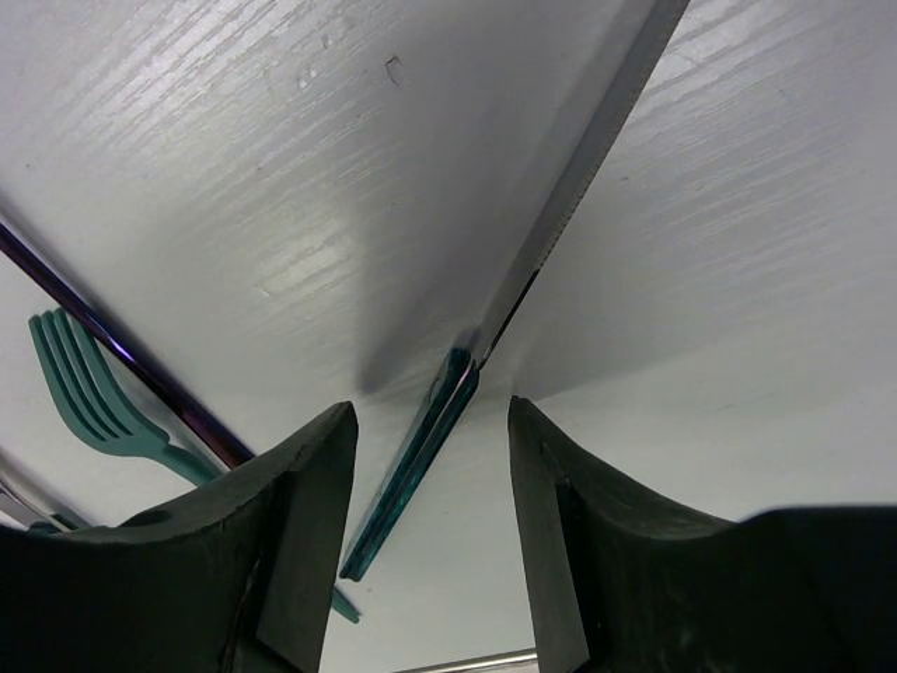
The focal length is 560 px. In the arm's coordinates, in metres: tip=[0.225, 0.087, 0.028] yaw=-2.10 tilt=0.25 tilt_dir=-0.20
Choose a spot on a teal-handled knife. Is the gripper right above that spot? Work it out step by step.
Teal-handled knife: at (421, 449)
Where the gripper would land: (433, 399)
Gap right in the picture ≈ -0.005 m
Gap up in the picture ≈ -0.021 m
Picture right, in the arm's axes = (cos(yaw), sin(yaw)) = (cos(-2.10), sin(-2.10)) = (-0.505, -0.863)
Picture up, in the arm's axes = (-sin(yaw), cos(yaw)) = (0.863, -0.505)
Move = gap right · picture right + gap up · picture up = -0.005 · (-0.505, -0.863) + (-0.021) · (0.863, -0.505) = (-0.016, 0.015) m
New position = tip + move = (0.225, 0.087) + (-0.016, 0.015) = (0.209, 0.102) m
Length of the move = √((-0.016)² + 0.015²) = 0.022 m
Lined up (within 0.02 m)? 0.022 ≥ 0.02, so no
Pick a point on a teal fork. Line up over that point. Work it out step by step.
Teal fork: at (81, 386)
Where the gripper would land: (433, 399)
Gap right in the picture ≈ -0.093 m
Gap up in the picture ≈ 0.008 m
Picture right, in the arm's axes = (cos(yaw), sin(yaw)) = (cos(-2.10), sin(-2.10)) = (-0.505, -0.863)
Picture up, in the arm's axes = (-sin(yaw), cos(yaw)) = (0.863, -0.505)
Move = gap right · picture right + gap up · picture up = -0.093 · (-0.505, -0.863) + 0.008 · (0.863, -0.505) = (0.054, 0.076) m
New position = tip + move = (0.225, 0.087) + (0.054, 0.076) = (0.279, 0.163) m
Length of the move = √(0.054² + 0.076²) = 0.093 m
Already lined up (within 0.02 m)? 0.093 ≥ 0.02, so no
